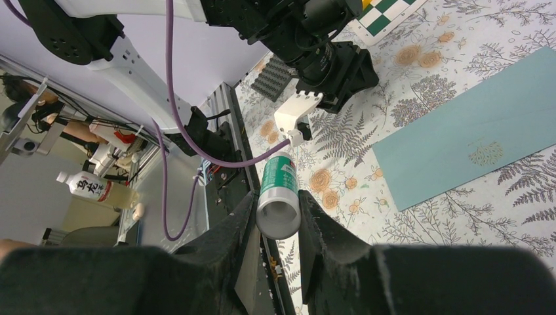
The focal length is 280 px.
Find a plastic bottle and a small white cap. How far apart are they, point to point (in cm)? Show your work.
Plastic bottle: at (91, 187), depth ≈ 86.4 cm
Small white cap: at (62, 176), depth ≈ 84.4 cm
Offset in the image plane ≈ 8.1 cm
Depth offset = 86.4 − 84.4 = 2.0 cm
Distance = √(offset in the image plane² + depth offset²) = √(8.1² + 2.0²) = 8.3 cm
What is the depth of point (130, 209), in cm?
95.3
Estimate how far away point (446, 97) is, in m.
0.37
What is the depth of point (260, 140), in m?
0.61
